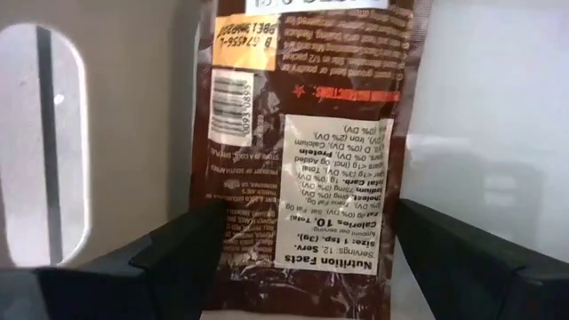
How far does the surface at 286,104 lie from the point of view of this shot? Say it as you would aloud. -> nine centimetres
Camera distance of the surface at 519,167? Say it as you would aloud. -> nine centimetres
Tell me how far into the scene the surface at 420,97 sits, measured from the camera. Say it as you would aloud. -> nine centimetres
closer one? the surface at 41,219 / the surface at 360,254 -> the surface at 360,254
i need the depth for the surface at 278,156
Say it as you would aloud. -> nine centimetres
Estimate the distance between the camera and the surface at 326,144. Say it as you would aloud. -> nine centimetres
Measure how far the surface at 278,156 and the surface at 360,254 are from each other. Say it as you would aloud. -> four centimetres
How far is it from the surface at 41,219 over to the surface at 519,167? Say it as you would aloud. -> twenty centimetres
